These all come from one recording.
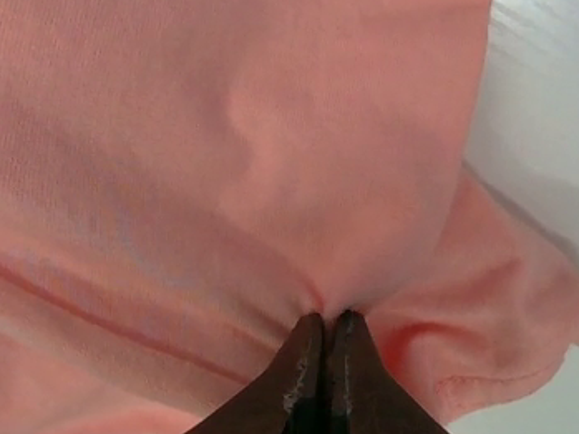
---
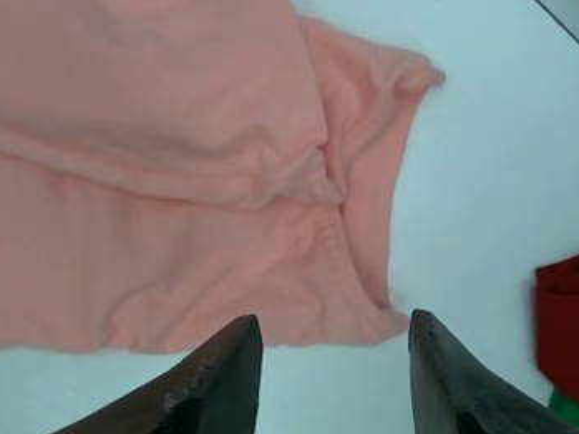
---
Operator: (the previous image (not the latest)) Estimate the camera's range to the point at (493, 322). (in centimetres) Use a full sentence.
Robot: From where the picture was taken, the point at (493, 322) is about 16.4cm away.
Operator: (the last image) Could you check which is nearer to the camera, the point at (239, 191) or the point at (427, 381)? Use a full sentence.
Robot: Looking at the point at (239, 191) and the point at (427, 381), what sits nearer the lens is the point at (427, 381).
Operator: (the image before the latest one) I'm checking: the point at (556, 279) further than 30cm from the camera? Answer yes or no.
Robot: No.
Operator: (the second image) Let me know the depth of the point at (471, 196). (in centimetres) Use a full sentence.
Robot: The camera's distance to the point at (471, 196) comes out to 34.6cm.
